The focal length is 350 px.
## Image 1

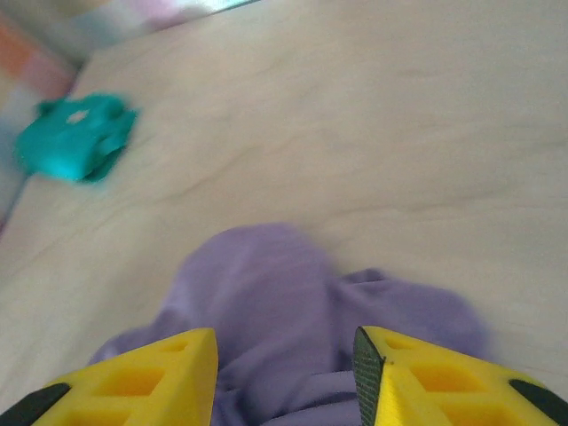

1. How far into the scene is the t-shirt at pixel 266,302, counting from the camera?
Close to 28.7 cm.
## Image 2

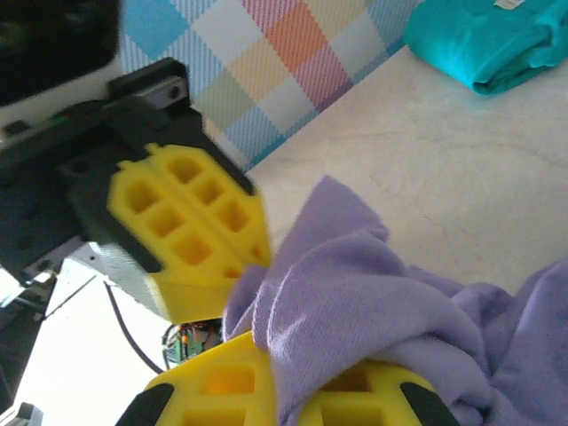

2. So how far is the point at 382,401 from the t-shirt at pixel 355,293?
Best guess: 2.0 cm.
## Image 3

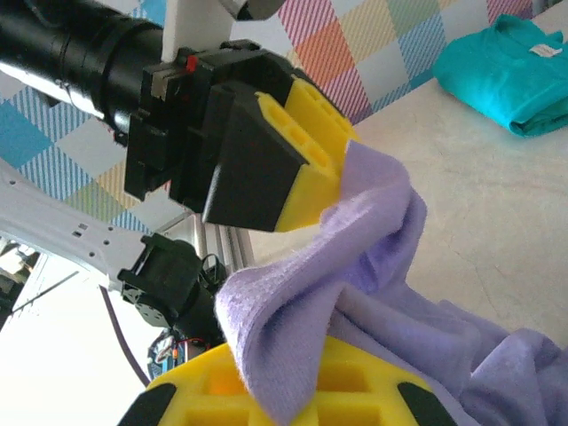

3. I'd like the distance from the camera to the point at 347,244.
That's 8.4 cm.
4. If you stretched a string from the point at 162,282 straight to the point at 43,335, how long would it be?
Straight line: 48.4 cm.
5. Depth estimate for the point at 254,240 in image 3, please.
I'd say 55.3 cm.
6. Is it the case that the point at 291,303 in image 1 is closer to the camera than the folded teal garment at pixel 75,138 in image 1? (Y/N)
Y.
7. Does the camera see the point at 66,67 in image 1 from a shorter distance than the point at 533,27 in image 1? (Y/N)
N.
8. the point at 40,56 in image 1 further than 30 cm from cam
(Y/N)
Y.
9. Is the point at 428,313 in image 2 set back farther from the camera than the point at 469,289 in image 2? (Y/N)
N.
